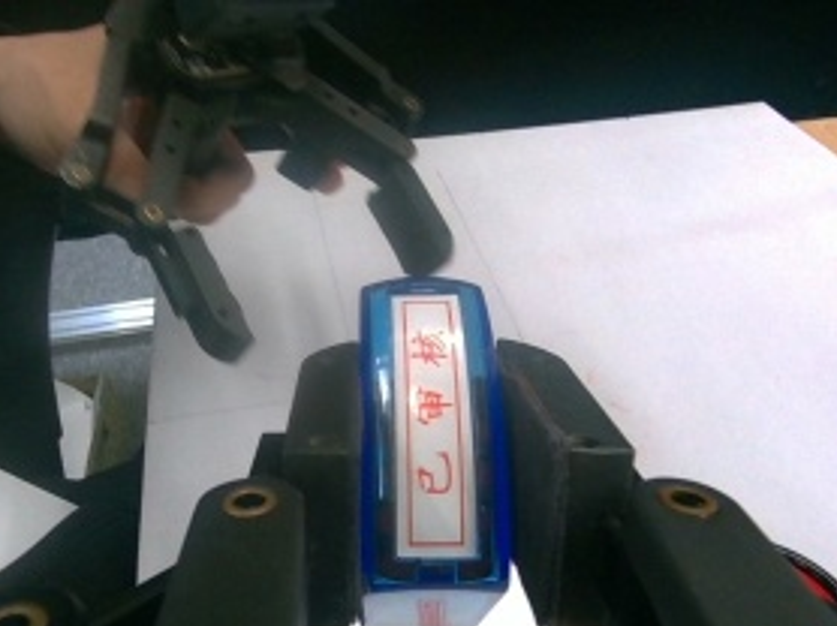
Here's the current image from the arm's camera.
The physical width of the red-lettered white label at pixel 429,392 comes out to 10 mm.
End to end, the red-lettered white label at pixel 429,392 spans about 37 mm.
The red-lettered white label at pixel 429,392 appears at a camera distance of 89 mm.
